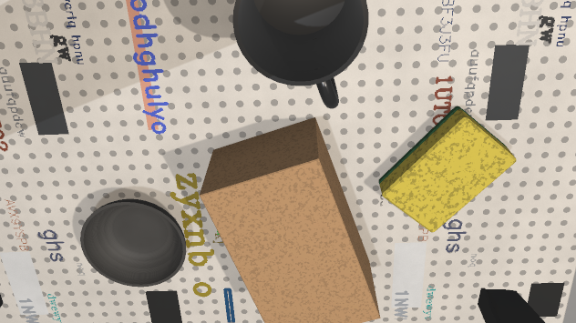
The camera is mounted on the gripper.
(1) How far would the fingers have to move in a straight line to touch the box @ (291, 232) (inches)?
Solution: Around 12.6 in.
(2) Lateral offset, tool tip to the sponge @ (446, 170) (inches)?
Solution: Right: 5.7 in.
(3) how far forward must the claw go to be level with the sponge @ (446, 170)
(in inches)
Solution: Around 12.0 in.
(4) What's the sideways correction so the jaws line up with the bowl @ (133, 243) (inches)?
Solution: Left: 5.7 in.
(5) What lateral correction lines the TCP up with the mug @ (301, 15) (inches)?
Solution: Right: 0.7 in.
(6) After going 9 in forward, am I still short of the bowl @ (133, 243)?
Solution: Yes.
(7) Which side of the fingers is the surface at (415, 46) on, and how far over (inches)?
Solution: Right: 4.4 in.
